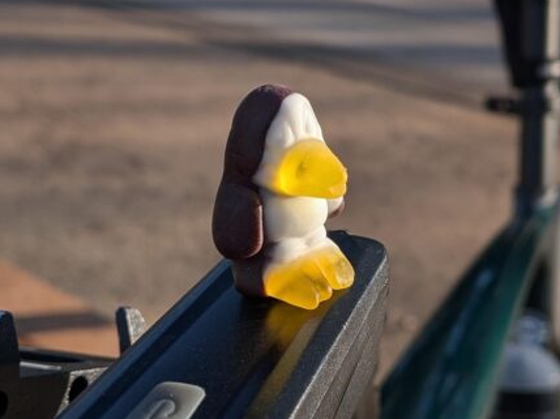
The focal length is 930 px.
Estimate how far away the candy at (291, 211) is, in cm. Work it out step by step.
Edges: (273, 86), (289, 306)
Real size ≈ 4.4 cm
Size in pixels = √((289 − 273)² + (306 − 86)²) = 221 px
Depth = focal length × real size ÷ size in pixels = 930 × 4.4 ÷ 221 = 18.5 cm
